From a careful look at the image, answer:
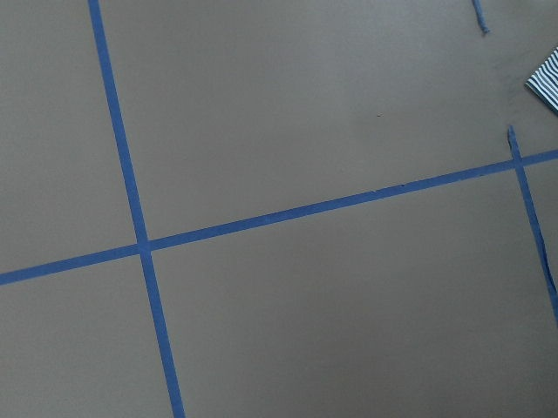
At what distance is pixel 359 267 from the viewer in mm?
410

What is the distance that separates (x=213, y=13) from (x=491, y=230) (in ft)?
1.208

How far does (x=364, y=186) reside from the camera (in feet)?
1.371

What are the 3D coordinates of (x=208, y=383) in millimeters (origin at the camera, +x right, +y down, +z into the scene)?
(-66, 162, 382)

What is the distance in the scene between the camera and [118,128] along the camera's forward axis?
0.391 m

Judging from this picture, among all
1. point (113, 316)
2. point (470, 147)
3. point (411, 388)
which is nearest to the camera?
point (113, 316)

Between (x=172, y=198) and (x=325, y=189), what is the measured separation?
0.500 feet

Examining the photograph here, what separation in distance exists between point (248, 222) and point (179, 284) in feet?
0.291

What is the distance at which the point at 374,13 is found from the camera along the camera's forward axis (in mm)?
436

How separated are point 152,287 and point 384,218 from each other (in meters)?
0.239

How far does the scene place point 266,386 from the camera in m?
0.388

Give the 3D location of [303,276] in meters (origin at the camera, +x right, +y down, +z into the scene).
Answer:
(0.024, 0.065, 0.402)

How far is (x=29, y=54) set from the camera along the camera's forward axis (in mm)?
386

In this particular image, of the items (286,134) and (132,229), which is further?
(286,134)

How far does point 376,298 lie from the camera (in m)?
0.409

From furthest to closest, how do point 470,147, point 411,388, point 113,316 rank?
point 470,147 > point 411,388 > point 113,316

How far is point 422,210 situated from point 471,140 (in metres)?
0.096

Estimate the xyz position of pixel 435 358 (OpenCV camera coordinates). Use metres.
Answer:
(0.159, 0.150, 0.412)

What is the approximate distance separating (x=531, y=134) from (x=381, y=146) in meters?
0.175

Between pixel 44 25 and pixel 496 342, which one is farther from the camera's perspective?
pixel 496 342

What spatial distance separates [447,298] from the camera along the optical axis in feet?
1.375

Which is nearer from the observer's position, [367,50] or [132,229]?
[132,229]

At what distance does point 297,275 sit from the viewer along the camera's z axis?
401 mm
